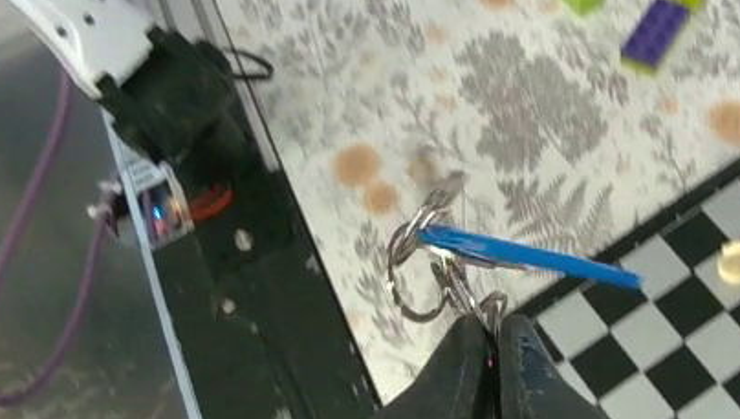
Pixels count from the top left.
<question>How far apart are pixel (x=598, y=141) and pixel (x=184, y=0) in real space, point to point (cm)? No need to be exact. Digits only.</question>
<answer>43</answer>
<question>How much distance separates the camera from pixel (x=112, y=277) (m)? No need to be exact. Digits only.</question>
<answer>0.67</answer>
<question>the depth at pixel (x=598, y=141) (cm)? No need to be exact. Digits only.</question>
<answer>61</answer>
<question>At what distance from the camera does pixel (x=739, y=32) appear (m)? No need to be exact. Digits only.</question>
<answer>0.62</answer>
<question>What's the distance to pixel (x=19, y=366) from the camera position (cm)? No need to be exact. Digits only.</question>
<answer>66</answer>
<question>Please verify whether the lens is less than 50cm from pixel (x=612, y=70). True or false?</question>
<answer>False.</answer>
